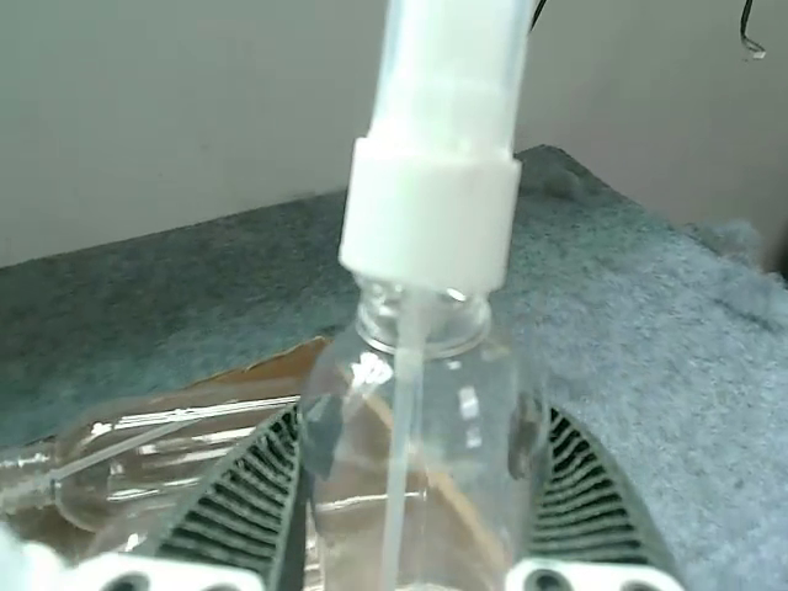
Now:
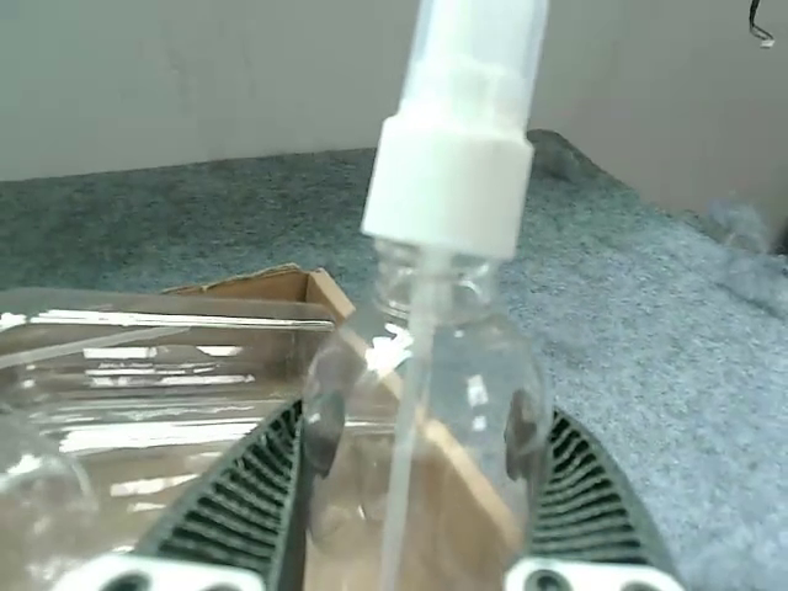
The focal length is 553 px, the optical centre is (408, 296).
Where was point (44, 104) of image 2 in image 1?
[88, 184]
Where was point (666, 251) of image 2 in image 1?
[666, 269]
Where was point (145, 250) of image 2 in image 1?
[189, 314]
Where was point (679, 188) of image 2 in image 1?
[690, 178]
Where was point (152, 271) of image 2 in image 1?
[197, 334]
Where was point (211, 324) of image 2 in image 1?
[255, 407]
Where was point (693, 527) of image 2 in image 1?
[682, 546]
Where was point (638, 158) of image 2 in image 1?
[645, 156]
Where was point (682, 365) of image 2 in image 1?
[677, 388]
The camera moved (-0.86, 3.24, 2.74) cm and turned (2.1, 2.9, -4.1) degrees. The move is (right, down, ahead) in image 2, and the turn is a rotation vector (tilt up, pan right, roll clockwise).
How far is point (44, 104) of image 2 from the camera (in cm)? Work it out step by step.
Match in image 1: (88, 184)
Lens distortion: small
With the camera's turn undone = (88, 184) rotated by (-2.1, -2.9, 4.1) degrees = (61, 178)
Parallax in y = 178 - 104 = 74 px
Pixels from centre = 178 - 296 = -118 px
Depth = (focal length · move down - pixels from centre · move ahead) / parallax = (553 · 3.24 - (-118) · 2.74) / 74 = (1791.72 - (-323.32)) / 74 = 2115.04 / 74 = 28.6 cm
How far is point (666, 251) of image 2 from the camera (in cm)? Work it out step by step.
Match in image 1: (666, 269)
Lens distortion: small
With the camera's turn undone = (666, 269) rotated by (-2.1, -2.9, 4.1) degrees = (633, 307)
Parallax in y = 307 - 251 = 56 px
Pixels from centre = 307 - 296 = 11 px
Depth = (focal length · move down - pixels from centre · move ahead) / parallax = (553 · 3.24 - 11 · 2.74) / 56 = (1791.72 - 30.14) / 56 = 1761.58 / 56 = 31.5 cm
